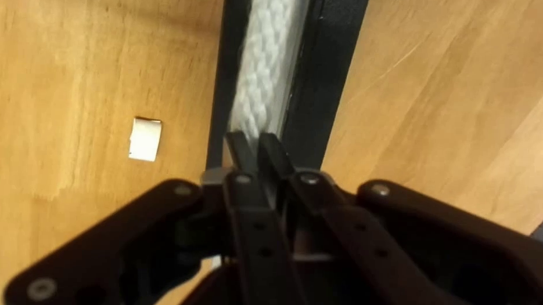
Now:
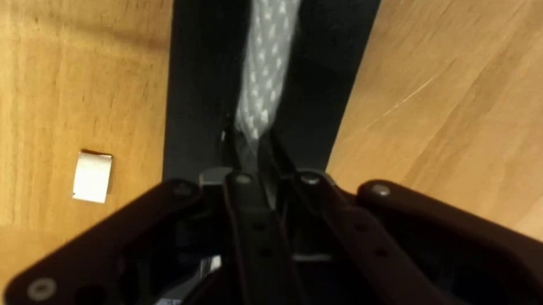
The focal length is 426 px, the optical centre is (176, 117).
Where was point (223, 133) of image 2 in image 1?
moved
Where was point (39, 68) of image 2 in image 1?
[106, 48]
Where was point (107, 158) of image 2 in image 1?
[157, 123]
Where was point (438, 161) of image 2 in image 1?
[423, 116]
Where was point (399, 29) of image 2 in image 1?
[389, 9]
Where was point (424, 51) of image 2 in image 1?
[408, 26]
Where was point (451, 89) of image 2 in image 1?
[430, 55]
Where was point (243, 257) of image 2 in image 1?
on the gripper
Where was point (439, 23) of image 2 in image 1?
[419, 3]
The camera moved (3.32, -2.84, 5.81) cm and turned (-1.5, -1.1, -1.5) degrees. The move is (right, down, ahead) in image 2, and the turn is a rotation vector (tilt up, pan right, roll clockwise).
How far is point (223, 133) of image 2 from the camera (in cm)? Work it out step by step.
In image 1: it moved, so can't triangulate
Depth by eye ≈ 17.0 cm
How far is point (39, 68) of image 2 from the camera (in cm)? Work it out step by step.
In image 1: (106, 48)
Lens distortion: small
With the camera's turn undone = (106, 48) rotated by (1.5, 1.1, 1.5) degrees = (116, 35)
Parallax in x = 116 − 39 = 77 px
Pixels from centre = 116 − 176 = -60 px
Depth = (focal length × move right − pixels from centre × move ahead) ÷ parallax = (426 × 3.32 − (-60) × 5.81) ÷ 77 = (1414.32 − (-348.6)) ÷ 77 = 1762.92 ÷ 77 = 22.9 cm
